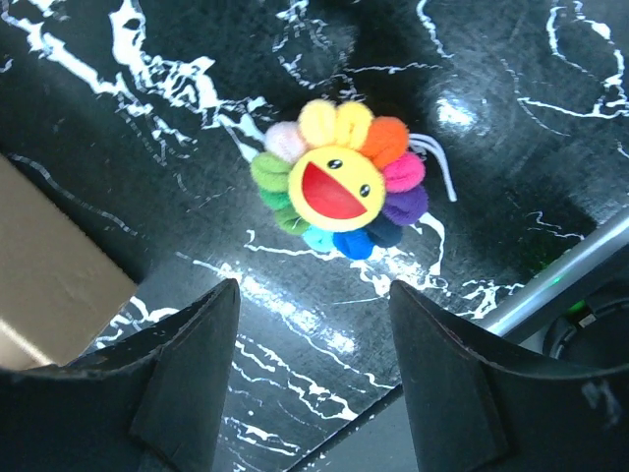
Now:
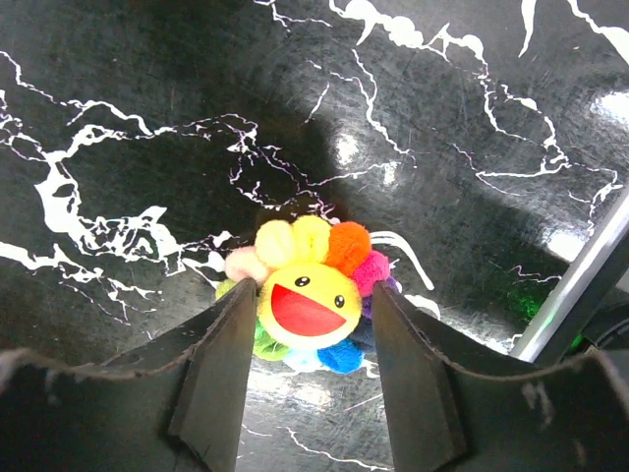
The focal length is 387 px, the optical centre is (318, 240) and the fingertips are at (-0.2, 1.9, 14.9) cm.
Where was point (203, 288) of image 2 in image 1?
[231, 148]
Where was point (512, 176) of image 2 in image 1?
[558, 111]
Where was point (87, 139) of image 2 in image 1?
out of view
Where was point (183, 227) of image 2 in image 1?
[224, 84]
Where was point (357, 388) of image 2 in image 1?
[348, 286]
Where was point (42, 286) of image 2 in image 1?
[103, 110]
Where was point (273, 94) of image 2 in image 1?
out of view
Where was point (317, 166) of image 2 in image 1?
[357, 52]
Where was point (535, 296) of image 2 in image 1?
[548, 249]
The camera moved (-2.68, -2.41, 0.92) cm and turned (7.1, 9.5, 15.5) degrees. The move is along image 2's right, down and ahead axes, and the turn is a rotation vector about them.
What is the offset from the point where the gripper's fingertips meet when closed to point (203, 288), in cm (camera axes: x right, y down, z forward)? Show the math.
In image 1: (231, 148)
Lens distortion: small
With the camera's turn undone = (231, 148) rotated by (-7.1, -9.5, -15.5) degrees = (147, 229)
Shift in y = 229 - 288 = -59 px
Pixels from centre = 229 - 240 = -11 px
Depth = (focal length × move down - pixels from centre × move ahead) / shift = (387 × (-2.41) - (-11) × 0.92) / (-59) = (-932.67 - (-10.12)) / (-59) = -922.55 / (-59) = 15.6 cm
Right of the camera = (x - centre x) × depth / focal length = (203 - 318) × 15.6 / 387 = -4.6 cm
Down from the camera = (y - centre y) × depth / focal length = (288 - 240) × 15.6 / 387 = 1.9 cm
Offset = (right, down, depth) - fingertips = (-4.6, 1.9, 15.6) - (-0.2, 1.9, 14.9) = (-4.4, 0.0, 0.7) cm
Between the fingers? maybe
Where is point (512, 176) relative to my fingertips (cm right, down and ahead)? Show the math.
In image 1: (558, 111)
Lens distortion: small
With the camera's turn undone = (558, 111) rotated by (-7.1, -9.5, -15.5) degrees = (439, 125)
Shift in x = 439 - 512 = -73 px
Pixels from centre = 439 - 318 = 121 px
Depth = (focal length × move right - pixels from centre × move ahead) / shift = (387 × (-2.68) - 121 × 0.92) / (-73) = (-1037.16 - 111.32) / (-73) = -1148.48 / (-73) = 15.7 cm
Right of the camera = (x - centre x) × depth / focal length = (512 - 318) × 15.7 / 387 = 7.9 cm
Down from the camera = (y - centre y) × depth / focal length = (176 - 240) × 15.7 / 387 = -2.6 cm
Offset = (right, down, depth) - fingertips = (7.9, -2.6, 15.7) - (-0.2, 1.9, 14.9) = (8.1, -4.5, 0.8) cm
Between the fingers? no
